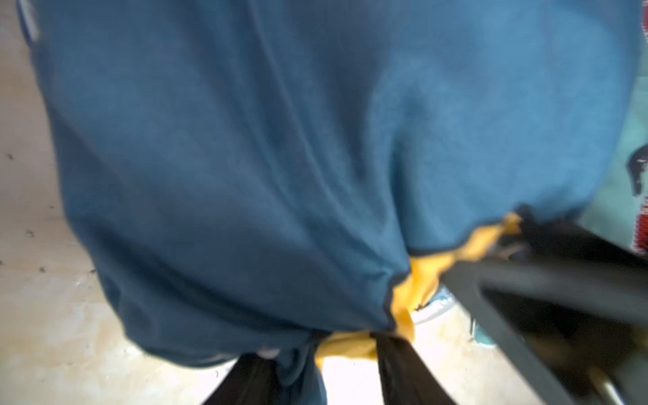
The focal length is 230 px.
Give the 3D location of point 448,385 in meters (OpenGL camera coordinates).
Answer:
(0.153, -0.215, -0.280)

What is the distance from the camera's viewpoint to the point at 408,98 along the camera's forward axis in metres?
0.06

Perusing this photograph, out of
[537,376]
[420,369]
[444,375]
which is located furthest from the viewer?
[444,375]

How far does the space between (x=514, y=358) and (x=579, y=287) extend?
0.04 metres

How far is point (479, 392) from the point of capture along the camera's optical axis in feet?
1.00

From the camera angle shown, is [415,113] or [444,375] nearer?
[415,113]

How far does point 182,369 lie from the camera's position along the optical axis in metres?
0.15

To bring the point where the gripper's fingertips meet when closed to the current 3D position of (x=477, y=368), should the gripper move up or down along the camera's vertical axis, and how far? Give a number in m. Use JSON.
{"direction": "down", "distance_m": 0.163}

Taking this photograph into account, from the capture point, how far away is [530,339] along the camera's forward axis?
0.09m

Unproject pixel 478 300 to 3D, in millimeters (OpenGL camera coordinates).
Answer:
(64, -39, -95)

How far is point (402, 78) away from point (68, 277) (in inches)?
7.56

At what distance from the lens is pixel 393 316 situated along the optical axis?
86 millimetres

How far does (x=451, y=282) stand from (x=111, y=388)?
204 mm

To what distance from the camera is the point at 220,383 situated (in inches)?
2.39

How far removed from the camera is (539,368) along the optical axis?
0.09 metres

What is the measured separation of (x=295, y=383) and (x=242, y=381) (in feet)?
0.08

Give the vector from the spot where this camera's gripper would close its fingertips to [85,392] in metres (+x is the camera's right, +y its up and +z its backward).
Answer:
(-0.142, -0.056, -0.038)

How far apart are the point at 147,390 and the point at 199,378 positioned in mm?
30

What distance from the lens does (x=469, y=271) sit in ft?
0.30

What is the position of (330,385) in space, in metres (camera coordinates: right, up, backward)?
(0.005, -0.159, -0.208)

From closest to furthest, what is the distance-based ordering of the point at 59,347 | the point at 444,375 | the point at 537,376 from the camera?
the point at 537,376
the point at 59,347
the point at 444,375

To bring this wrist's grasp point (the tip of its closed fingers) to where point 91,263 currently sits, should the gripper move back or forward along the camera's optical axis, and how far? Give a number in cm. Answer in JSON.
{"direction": "forward", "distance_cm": 3.6}

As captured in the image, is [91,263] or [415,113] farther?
[91,263]

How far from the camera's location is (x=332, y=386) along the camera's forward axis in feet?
0.69

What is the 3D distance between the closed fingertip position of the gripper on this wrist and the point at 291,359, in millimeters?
20

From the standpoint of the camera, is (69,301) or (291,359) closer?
(291,359)
